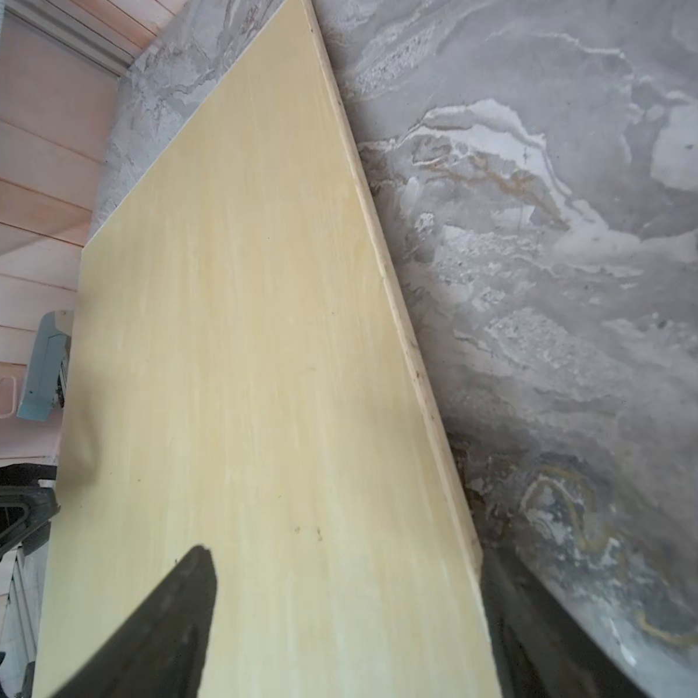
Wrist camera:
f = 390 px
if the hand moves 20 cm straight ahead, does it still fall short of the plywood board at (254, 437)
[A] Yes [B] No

[B] No

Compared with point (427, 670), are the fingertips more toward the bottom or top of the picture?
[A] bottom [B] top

[B] top

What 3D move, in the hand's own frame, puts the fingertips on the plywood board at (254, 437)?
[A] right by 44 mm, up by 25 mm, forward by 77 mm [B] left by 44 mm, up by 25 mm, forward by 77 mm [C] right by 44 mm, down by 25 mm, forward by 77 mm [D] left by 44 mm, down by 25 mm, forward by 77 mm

[D] left by 44 mm, down by 25 mm, forward by 77 mm

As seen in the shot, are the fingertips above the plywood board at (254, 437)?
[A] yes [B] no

[B] no

